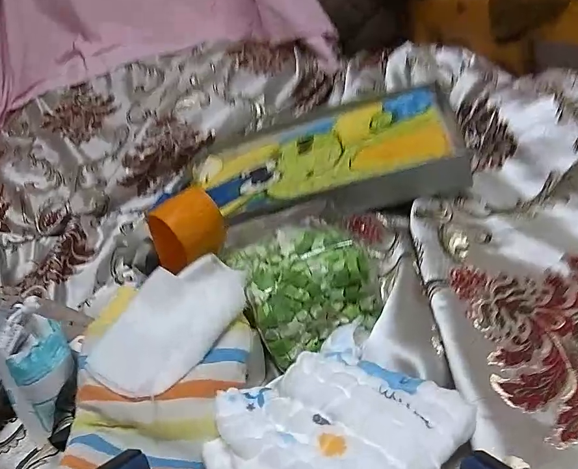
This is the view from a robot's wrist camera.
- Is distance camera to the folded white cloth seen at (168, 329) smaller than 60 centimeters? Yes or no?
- Yes
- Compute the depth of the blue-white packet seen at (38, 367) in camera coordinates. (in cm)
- 27.9 centimeters
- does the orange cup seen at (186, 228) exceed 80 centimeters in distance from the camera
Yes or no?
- No
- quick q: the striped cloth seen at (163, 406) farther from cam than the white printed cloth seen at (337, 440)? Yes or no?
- Yes
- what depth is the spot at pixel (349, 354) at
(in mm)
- 273 millimeters
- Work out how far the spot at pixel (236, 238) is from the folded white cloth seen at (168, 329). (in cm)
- 13.0 centimeters
